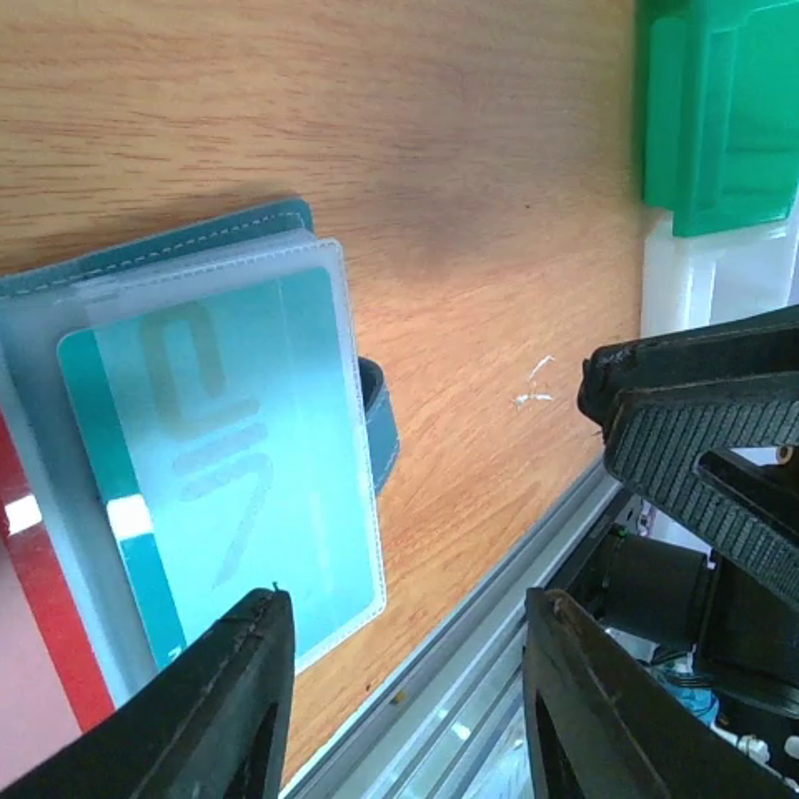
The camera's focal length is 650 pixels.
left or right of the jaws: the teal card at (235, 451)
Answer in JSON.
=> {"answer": "left"}
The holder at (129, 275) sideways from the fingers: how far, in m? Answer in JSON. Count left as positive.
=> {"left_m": 0.047}
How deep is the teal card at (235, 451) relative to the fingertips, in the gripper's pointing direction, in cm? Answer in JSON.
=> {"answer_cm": 3.7}
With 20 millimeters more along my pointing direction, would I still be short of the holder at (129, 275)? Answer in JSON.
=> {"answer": true}
